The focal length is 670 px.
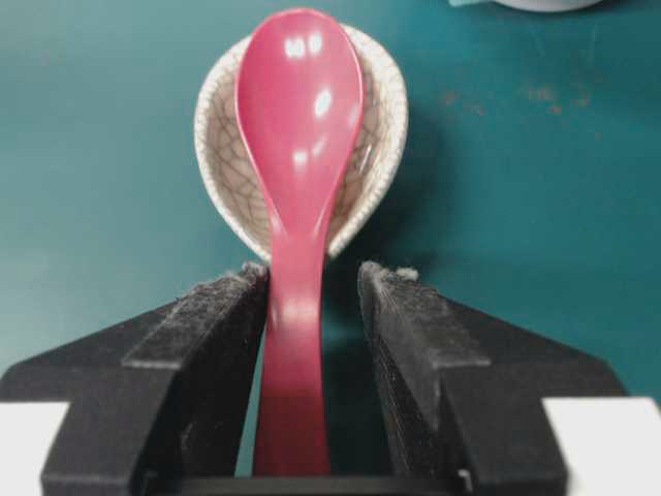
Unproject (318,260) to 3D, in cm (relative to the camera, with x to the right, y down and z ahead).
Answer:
(-0.2, 0.1, 17.7)

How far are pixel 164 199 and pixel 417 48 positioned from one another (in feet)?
0.351

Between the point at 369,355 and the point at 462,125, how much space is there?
8.8 cm

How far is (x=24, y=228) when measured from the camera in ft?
0.711

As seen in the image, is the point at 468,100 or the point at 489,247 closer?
the point at 489,247

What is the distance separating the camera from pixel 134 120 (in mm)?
238

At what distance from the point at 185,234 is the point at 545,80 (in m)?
0.133

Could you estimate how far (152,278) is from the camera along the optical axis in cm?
20.3

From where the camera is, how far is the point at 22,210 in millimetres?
221

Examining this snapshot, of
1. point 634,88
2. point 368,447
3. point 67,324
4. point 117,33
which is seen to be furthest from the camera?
point 117,33

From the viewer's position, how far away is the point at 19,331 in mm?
197

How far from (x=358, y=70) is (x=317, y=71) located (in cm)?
1.4

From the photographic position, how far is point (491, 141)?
220 mm

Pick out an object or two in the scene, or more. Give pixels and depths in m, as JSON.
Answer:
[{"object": "spoon", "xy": [297, 176], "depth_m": 0.192}]

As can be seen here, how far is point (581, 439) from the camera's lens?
0.254 ft

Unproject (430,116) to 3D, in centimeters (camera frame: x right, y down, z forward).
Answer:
(3.5, -4.8, 22.8)

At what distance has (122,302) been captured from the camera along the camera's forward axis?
20.0 centimetres

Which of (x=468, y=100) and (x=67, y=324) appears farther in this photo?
(x=468, y=100)
